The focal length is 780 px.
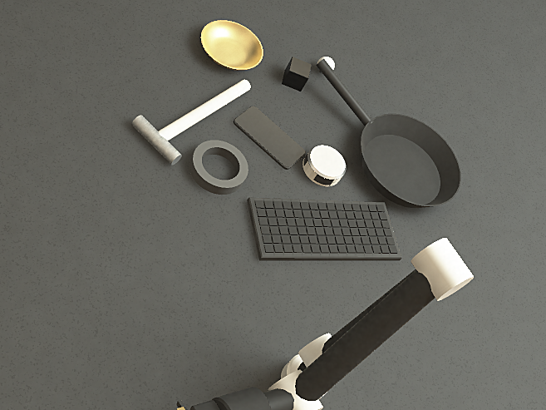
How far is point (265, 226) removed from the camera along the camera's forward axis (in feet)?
4.781

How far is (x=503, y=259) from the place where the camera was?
1.661m

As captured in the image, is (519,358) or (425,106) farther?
(425,106)

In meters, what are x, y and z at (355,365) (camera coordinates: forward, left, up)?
(1.151, -0.120, -0.235)

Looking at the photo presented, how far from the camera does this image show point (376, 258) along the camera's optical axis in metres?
1.519

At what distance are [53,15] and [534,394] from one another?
3.929 feet

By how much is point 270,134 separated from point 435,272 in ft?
2.032

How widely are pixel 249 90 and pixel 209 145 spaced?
214 mm

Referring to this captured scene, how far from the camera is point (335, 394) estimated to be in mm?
1340

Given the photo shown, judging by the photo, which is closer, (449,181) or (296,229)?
(296,229)

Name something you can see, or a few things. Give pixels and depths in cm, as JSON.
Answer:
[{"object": "keyboard", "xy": [322, 229], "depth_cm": 150.2}, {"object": "hammer", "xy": [185, 121], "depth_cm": 151.3}, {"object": "block", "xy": [296, 74], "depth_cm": 167.3}]

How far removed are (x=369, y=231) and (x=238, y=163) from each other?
28.9cm

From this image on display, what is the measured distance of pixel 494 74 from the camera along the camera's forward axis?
2006 mm

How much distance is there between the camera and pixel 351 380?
1367 mm

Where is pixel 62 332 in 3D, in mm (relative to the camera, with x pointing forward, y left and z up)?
(1225, 327, -198)

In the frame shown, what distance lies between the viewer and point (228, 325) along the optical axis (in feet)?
4.386

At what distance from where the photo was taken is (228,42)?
67.19 inches

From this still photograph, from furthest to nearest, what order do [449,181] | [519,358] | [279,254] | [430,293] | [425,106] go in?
[425,106] > [449,181] > [519,358] > [279,254] > [430,293]
